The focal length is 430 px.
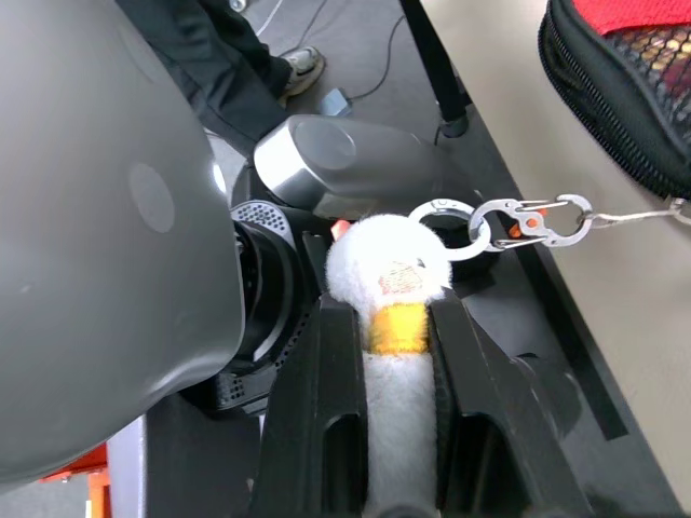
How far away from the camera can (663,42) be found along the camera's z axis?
141 millimetres

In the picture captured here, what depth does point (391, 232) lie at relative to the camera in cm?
8.5

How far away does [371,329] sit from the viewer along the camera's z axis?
0.254 feet

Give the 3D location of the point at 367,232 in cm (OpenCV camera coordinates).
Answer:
(0.6, -0.5, 8.6)

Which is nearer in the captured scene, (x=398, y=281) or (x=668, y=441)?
(x=398, y=281)

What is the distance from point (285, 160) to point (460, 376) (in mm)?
295

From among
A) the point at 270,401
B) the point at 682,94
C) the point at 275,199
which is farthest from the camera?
the point at 275,199

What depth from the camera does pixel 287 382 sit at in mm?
68

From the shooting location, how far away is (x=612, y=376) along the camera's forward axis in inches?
5.74

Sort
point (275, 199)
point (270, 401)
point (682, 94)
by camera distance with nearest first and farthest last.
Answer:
1. point (270, 401)
2. point (682, 94)
3. point (275, 199)

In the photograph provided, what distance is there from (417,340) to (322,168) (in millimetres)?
272

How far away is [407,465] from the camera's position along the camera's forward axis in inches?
2.64

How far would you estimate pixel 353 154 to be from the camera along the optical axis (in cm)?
35.3

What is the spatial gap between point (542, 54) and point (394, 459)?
0.183m

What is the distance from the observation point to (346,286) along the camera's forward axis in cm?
8.2

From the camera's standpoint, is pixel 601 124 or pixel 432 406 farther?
pixel 601 124

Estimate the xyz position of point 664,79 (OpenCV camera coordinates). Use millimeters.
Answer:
(106, -58, 137)

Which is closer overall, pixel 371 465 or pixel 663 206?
pixel 371 465

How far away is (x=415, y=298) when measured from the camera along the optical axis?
0.257 ft

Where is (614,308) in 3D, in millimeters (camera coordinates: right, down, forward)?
(97, 18, 149)

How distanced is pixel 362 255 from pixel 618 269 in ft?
0.385

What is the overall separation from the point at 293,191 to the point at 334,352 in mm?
281

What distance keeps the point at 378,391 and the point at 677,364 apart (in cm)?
12.7
